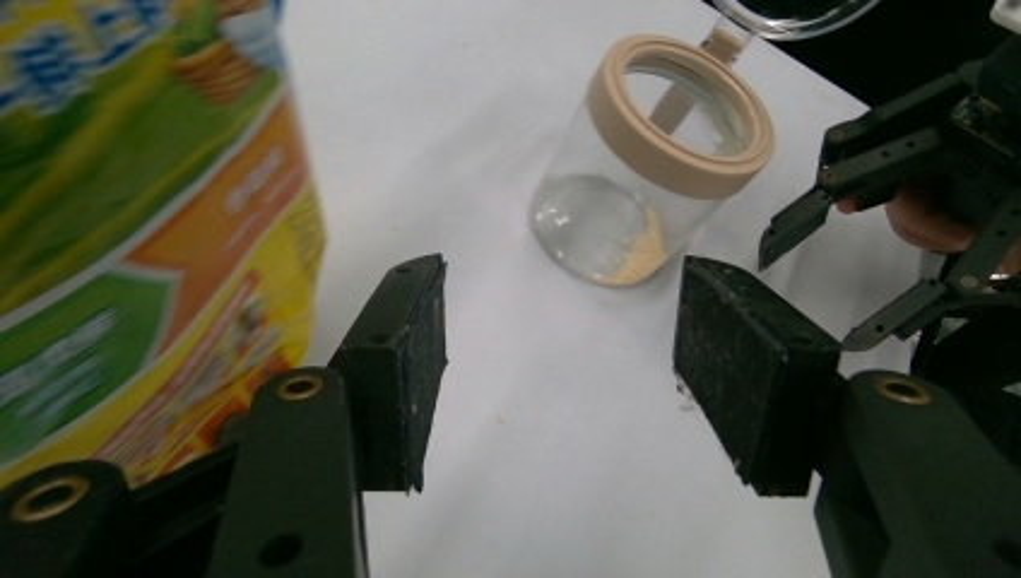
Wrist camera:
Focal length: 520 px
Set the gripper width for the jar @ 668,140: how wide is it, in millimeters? 71
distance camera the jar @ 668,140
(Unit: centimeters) 19.4
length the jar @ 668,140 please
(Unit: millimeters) 118
